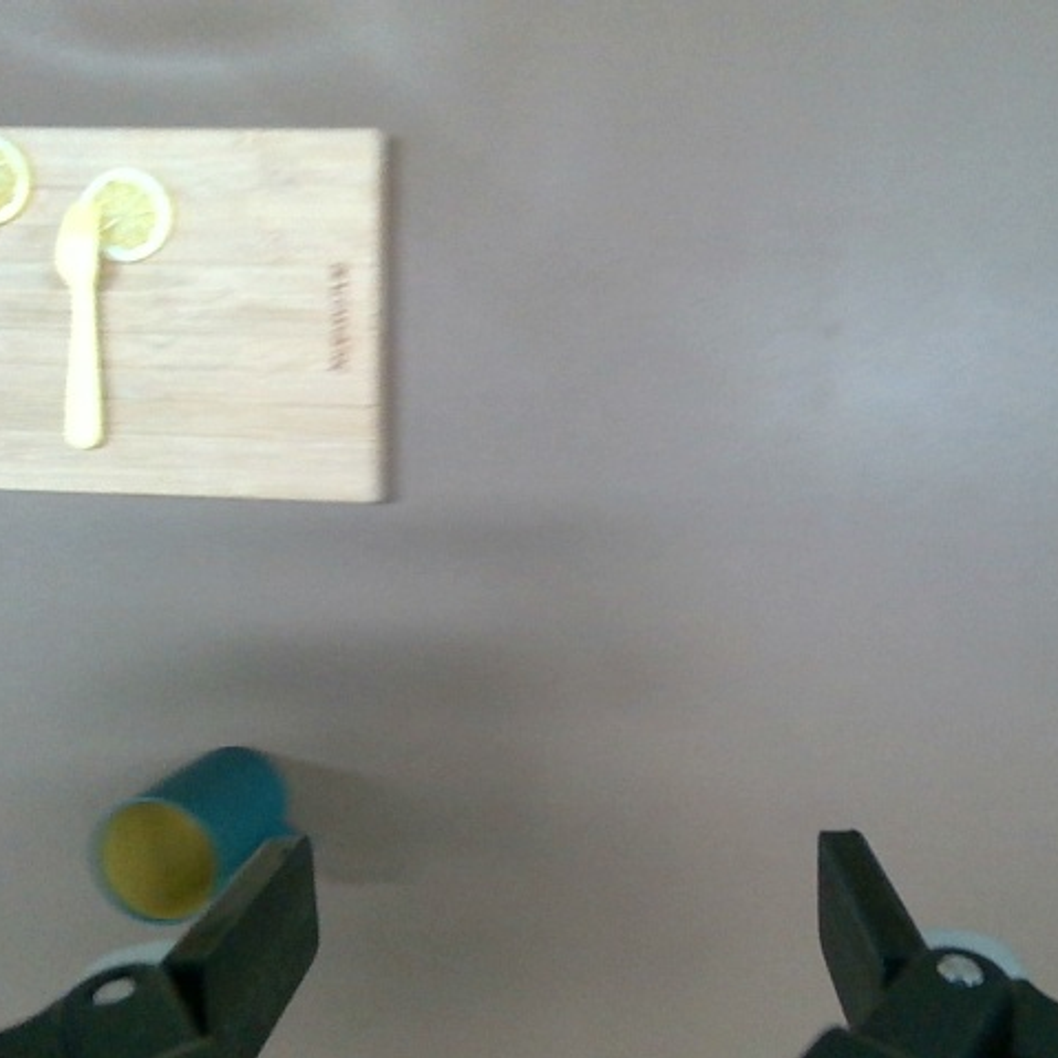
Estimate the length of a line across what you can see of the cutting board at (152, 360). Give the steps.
Actual size ~ 23.8 cm
Opposite edges: (152, 129), (152, 493)
Size in pixels = 493 - 129 = 364 px
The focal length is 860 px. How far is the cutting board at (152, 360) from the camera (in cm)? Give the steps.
Distance = focal length * actual size / size in pixels = 860 * 23.8 / 364 = 56.2 cm
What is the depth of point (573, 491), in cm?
56.8
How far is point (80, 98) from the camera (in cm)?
56.4
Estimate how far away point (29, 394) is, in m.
0.574
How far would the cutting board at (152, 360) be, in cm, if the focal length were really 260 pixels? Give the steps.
Distance = focal length * actual size / size in pixels = 260 * 23.8 / 364 = 17.0 cm
